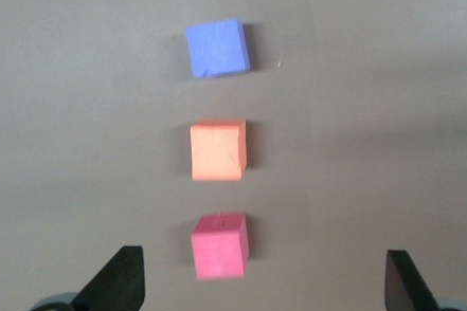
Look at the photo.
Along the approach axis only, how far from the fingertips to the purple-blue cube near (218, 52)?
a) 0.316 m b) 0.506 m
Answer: a)
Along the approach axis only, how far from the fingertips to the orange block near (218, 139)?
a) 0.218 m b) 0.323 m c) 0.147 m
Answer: b)
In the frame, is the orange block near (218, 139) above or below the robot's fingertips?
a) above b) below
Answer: a)
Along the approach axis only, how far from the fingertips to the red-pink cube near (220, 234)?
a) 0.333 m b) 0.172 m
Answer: a)
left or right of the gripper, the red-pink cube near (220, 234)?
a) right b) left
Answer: b)
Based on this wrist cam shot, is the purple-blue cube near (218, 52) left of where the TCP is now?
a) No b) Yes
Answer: b)
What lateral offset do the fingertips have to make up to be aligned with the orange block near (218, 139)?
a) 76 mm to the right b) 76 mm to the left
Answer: b)
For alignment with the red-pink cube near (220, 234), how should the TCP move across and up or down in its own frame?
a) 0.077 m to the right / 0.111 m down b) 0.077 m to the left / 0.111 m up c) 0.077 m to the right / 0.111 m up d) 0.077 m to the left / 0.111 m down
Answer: d)
